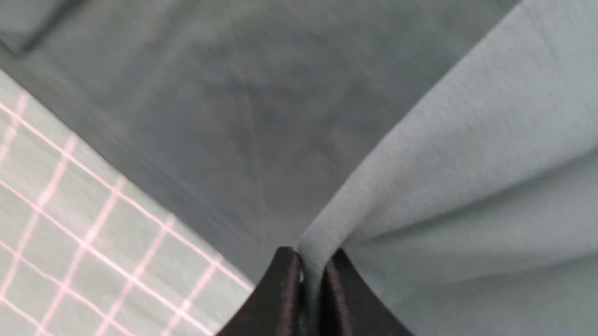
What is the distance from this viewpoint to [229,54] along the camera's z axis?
23.4 centimetres

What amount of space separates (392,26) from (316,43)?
3.9cm

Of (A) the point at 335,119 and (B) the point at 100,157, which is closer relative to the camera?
(A) the point at 335,119

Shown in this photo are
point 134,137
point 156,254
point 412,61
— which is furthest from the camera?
point 156,254

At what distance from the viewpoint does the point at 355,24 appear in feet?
0.714

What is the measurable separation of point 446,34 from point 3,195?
0.301 meters

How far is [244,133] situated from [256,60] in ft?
0.138

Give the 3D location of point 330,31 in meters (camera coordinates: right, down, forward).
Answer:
(0.015, -0.075, 0.221)

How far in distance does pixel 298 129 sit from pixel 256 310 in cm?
16.5

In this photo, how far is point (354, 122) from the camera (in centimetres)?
23.2

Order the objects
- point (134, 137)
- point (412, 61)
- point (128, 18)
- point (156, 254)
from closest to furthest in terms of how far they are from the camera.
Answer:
point (412, 61)
point (128, 18)
point (134, 137)
point (156, 254)

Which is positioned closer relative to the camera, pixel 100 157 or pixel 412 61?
pixel 412 61

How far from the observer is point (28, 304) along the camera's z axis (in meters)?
0.318

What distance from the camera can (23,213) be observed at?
0.961 ft

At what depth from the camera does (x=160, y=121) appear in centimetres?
25.3

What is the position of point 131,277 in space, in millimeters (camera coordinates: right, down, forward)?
(-117, 71, 291)

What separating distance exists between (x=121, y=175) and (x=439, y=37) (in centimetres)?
20.5

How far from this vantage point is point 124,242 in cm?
28.4

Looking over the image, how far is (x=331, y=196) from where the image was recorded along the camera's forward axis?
0.246m

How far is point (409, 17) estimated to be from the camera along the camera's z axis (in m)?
0.211

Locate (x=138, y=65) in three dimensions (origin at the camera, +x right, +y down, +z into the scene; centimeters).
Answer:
(-9.4, -6.3, 24.5)

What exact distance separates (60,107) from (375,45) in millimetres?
194
